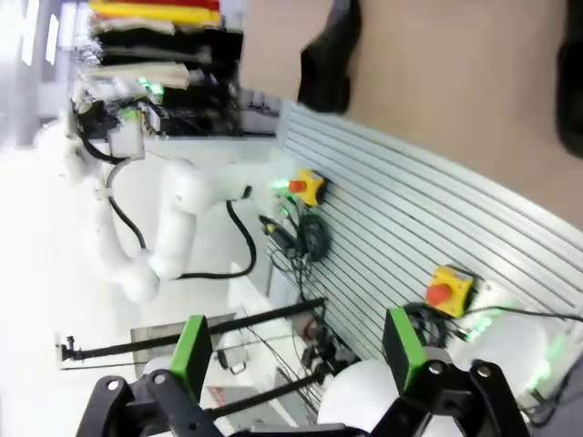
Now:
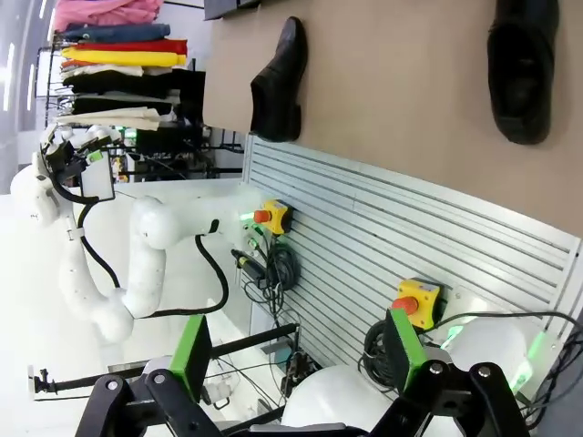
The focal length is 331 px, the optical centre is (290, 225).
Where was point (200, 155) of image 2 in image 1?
[227, 115]
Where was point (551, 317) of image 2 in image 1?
[574, 321]
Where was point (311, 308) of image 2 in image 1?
[339, 282]
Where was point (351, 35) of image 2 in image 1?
[410, 15]
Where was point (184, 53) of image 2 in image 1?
[216, 9]
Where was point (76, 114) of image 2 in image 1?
[103, 68]
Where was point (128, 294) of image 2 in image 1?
[156, 256]
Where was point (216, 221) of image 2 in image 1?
[249, 188]
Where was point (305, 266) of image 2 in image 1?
[336, 239]
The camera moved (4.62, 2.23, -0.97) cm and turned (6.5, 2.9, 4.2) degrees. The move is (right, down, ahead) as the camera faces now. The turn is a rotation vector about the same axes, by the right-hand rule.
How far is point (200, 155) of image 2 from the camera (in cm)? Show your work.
Same point in image 1: (227, 115)
Lens distortion: small
Without the rotation = (227, 115) rotated by (-6.5, -2.9, -4.2) degrees = (205, 160)
Disparity in x = 205 - 200 = 5 px, too small to triangulate
Estimated depth ≈ 327.2 cm
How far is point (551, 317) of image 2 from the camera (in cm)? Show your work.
Same point in image 1: (574, 321)
Lens distortion: too large to triangulate
Estimated depth ≈ 40.5 cm
